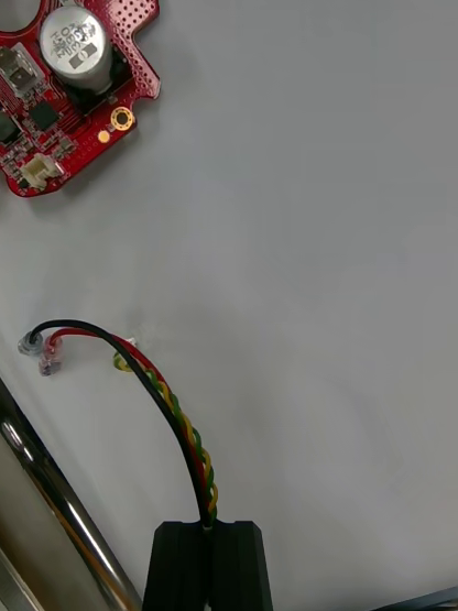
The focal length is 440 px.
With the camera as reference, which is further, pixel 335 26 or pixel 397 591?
pixel 397 591

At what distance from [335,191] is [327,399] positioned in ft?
0.217

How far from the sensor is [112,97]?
11.8cm

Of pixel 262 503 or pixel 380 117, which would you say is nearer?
pixel 380 117

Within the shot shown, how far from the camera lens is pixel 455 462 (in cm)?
14.8

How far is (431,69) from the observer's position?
0.393 feet

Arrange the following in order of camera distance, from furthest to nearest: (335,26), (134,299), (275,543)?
(275,543)
(134,299)
(335,26)

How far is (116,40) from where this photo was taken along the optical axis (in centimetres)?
11.6

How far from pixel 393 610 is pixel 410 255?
0.136m

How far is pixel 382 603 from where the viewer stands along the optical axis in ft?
0.540

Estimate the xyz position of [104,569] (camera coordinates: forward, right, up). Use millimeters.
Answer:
(161, -48, -103)

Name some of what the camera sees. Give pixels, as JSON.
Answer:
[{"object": "red-yellow cable", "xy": [178, 413]}]

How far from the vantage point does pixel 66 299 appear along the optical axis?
0.140 meters

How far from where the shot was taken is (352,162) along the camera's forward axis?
0.126 metres

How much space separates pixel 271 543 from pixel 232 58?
16.2cm

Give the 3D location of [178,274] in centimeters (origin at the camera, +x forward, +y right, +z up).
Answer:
(13.6, -1.6, 1.0)

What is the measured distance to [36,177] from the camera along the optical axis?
0.379 ft

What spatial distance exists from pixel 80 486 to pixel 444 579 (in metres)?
0.141
